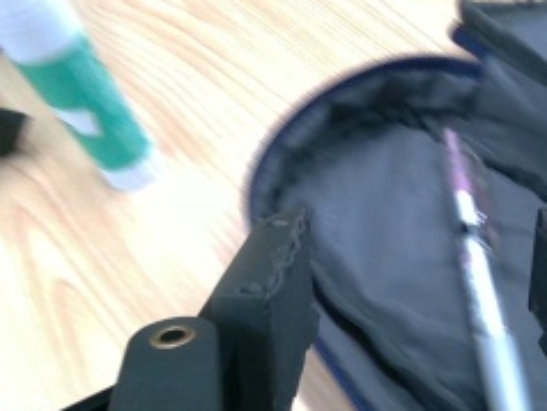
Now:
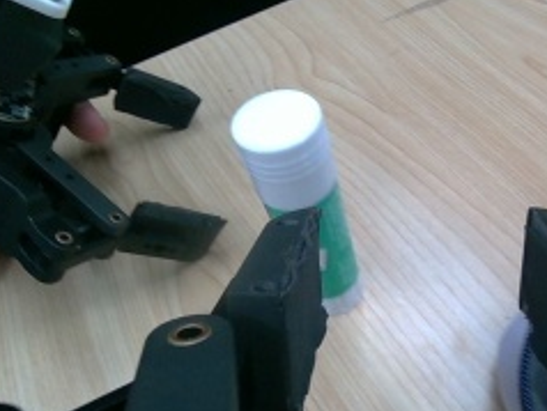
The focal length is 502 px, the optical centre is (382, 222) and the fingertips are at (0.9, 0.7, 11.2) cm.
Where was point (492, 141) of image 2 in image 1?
[297, 36]
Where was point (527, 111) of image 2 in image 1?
[333, 11]
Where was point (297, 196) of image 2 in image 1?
[33, 48]
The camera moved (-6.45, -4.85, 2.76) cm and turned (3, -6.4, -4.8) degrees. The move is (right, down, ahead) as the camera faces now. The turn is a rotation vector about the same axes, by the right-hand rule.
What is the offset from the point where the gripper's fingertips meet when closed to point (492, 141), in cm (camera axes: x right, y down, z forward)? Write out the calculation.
In image 1: (297, 36)
Lens distortion: small
Corrected for the turn = (297, 36) rotated by (-3, 6.4, 4.8) degrees = (369, 63)
Shift in x = 369 - 492 = -123 px
Pixels from centre = 369 - 382 = -13 px
Depth = (focal length * move right - pixels from centre * move ahead) / shift = (502 * (-6.45) - (-13) * 2.76) / (-123) = (-3237.9 - (-35.88)) / (-123) = -3202.02 / (-123) = 26.0 cm
Right of the camera = (x - centre x) * depth / focal length = (492 - 382) * 26.0 / 502 = 5.7 cm
Down from the camera = (y - centre y) * depth / focal length = (141 - 222) * 26.0 / 502 = -4.2 cm
From the fingertips = (right, down, depth) - fingertips = (5.7, -4.2, 26.0) - (0.9, 0.7, 11.2) = (4.8, -4.9, 14.8) cm
If I closed now, would that point be between the fingertips? no
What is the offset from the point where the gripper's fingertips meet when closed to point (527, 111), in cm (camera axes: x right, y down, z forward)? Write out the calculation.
In image 1: (333, 11)
Lens distortion: small
Corrected for the turn = (333, 11) rotated by (-3, 6.4, 4.8) degrees = (406, 41)
Shift in x = 406 - 527 = -121 px
Pixels from centre = 406 - 382 = 24 px
Depth = (focal length * move right - pixels from centre * move ahead) / shift = (502 * (-6.45) - 24 * 2.76) / (-121) = (-3237.9 - 66.24) / (-121) = -3304.14 / (-121) = 27.3 cm
Right of the camera = (x - centre x) * depth / focal length = (527 - 382) * 27.3 / 502 = 7.9 cm
Down from the camera = (y - centre y) * depth / focal length = (111 - 222) * 27.3 / 502 = -6.0 cm
From the fingertips = (right, down, depth) - fingertips = (7.9, -6.0, 27.3) - (0.9, 0.7, 11.2) = (7.0, -6.7, 16.1) cm
If I closed now, would that point be between the fingertips? no
